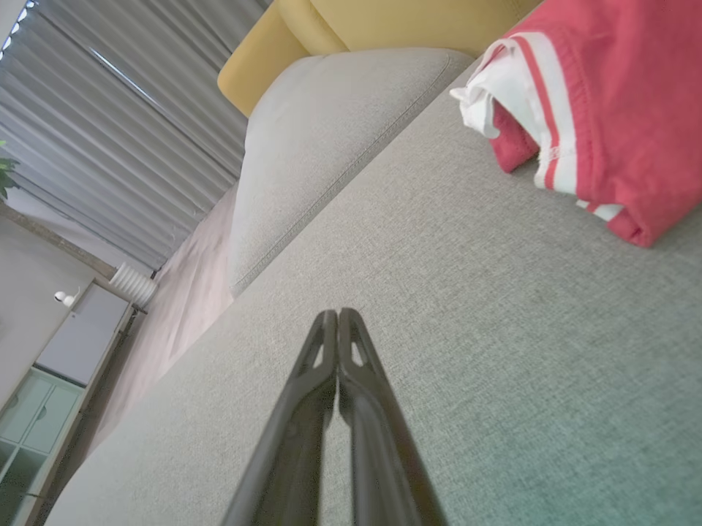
> What is the true 3D distance from the point at x=691, y=272 to the point at x=149, y=246 (feet)? Answer in JSON.
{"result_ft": 13.9}
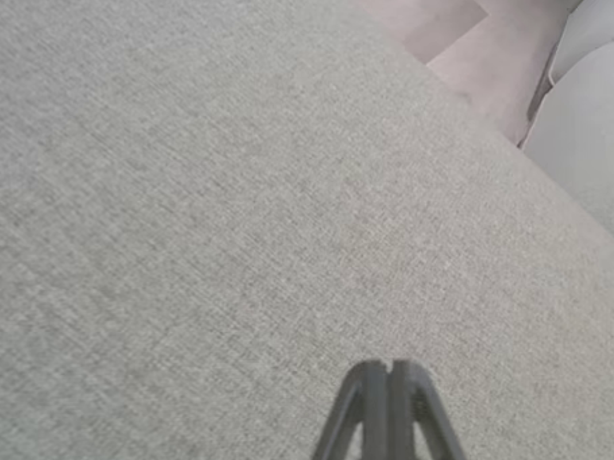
> What is the true 3D distance from the point at x=294, y=126 to the point at x=611, y=440 (feet)? Answer in JSON.
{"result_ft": 0.5}
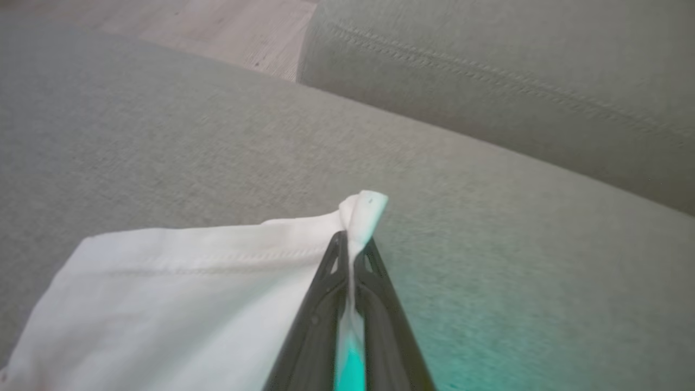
> What is the true 3D distance from the point at x=612, y=108 to the point at x=437, y=95 (feet)? Answer in JSON.
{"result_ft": 0.5}
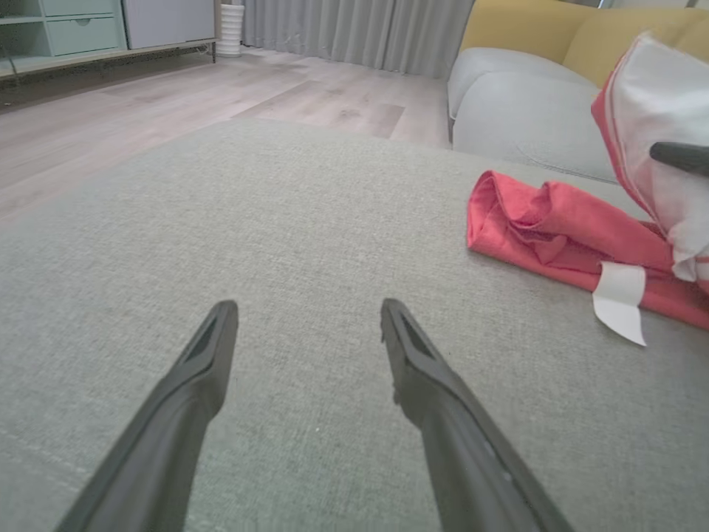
> What is the true 3D distance from the point at x=9, y=485 to the point at x=535, y=355 (feet)? Answer in JSON.
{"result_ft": 0.8}
